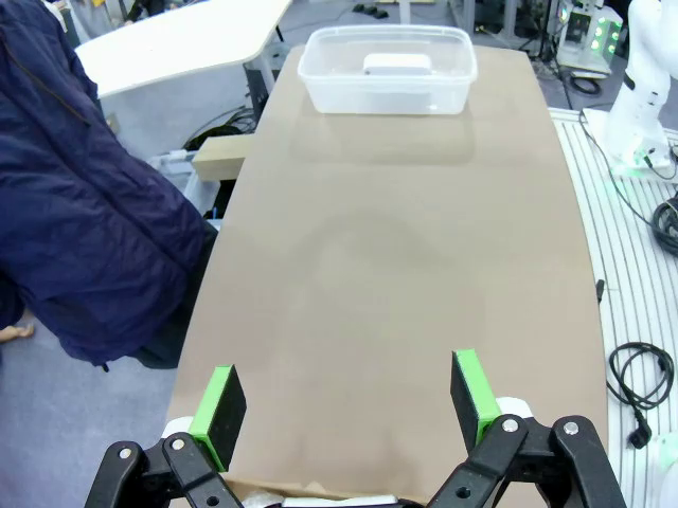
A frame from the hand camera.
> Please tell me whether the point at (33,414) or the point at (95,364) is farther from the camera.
the point at (33,414)
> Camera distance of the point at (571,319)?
47.0 cm
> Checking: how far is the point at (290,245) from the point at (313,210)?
7.2 cm
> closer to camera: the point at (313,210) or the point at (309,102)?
the point at (313,210)
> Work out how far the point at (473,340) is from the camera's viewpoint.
47.9 cm
